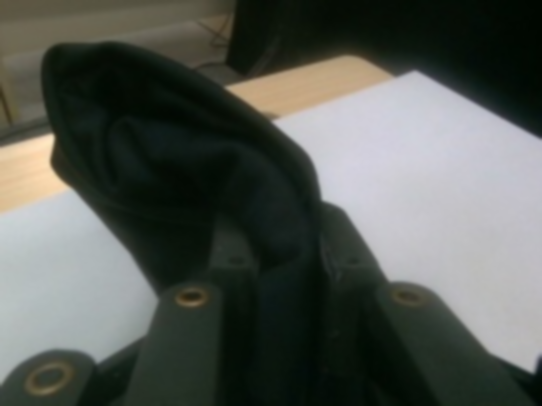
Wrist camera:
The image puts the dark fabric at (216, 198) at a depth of 11 centimetres.
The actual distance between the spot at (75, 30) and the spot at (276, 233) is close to 147 centimetres.
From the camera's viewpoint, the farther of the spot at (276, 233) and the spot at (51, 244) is the spot at (51, 244).
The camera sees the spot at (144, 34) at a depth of 180 centimetres.
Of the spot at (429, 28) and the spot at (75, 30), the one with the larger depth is the spot at (75, 30).
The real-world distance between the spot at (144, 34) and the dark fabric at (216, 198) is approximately 194 centimetres.
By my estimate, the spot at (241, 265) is 8 centimetres from the camera.
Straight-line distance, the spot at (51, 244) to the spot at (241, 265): 22 centimetres.
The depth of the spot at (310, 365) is 8 centimetres.
